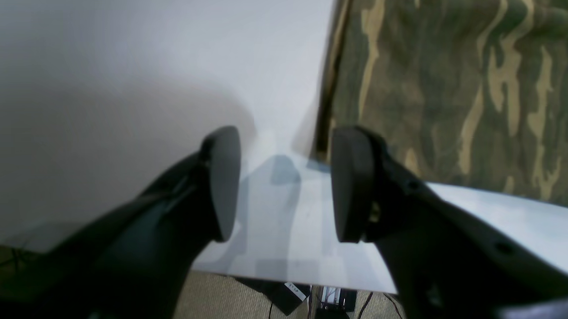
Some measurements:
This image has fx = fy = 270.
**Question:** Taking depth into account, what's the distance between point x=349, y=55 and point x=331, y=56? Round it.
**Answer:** roughly 1 centimetre

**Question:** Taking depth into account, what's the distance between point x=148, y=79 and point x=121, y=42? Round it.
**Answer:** roughly 2 centimetres

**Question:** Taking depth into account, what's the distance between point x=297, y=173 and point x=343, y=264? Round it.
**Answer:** roughly 6 centimetres

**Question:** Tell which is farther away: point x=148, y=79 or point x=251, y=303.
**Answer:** point x=251, y=303

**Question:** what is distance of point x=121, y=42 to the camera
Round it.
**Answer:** roughly 13 centimetres

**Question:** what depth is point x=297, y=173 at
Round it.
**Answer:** roughly 14 centimetres

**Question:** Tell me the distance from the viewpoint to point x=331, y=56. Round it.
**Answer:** roughly 15 centimetres

